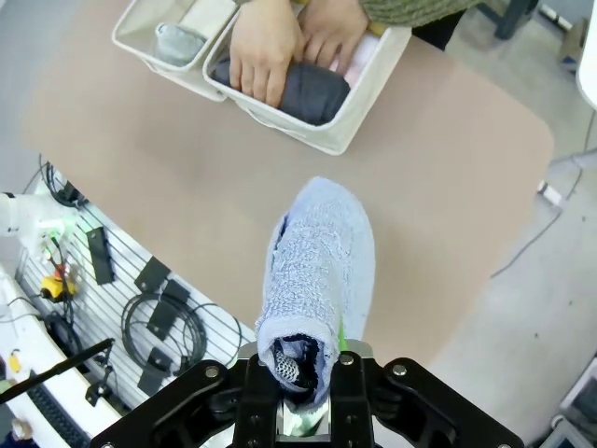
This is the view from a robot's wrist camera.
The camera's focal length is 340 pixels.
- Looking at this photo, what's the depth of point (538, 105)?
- About 1257 mm
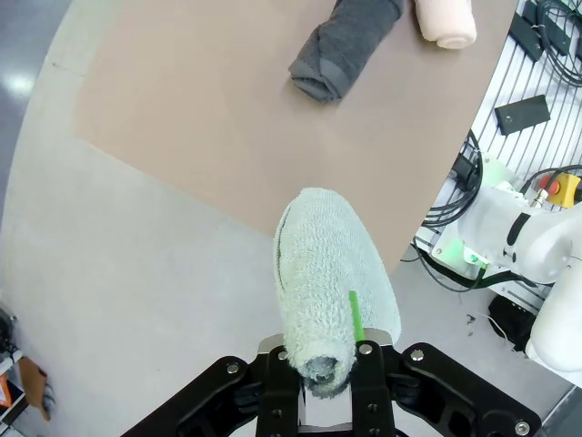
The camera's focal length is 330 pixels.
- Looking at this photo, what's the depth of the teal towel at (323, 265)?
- About 145 mm
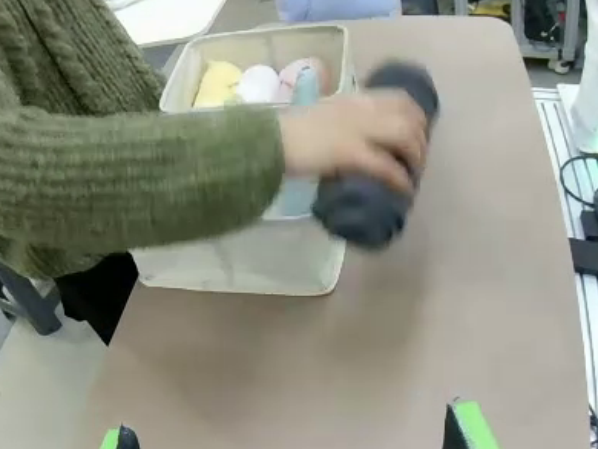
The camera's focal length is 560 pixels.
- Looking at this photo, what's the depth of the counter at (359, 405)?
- About 590 mm
